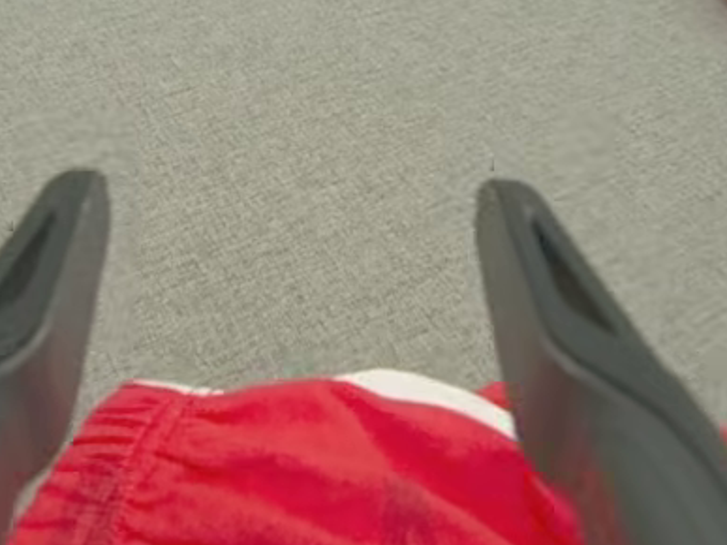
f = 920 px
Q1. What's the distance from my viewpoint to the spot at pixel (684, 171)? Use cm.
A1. It's about 29.4 centimeters away.

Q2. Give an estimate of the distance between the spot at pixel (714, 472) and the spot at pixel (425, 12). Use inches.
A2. 11.0 inches or so.

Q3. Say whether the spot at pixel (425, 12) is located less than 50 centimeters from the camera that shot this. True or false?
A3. True

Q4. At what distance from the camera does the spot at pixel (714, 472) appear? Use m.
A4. 0.074 meters.

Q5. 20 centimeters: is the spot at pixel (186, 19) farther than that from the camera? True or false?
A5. True

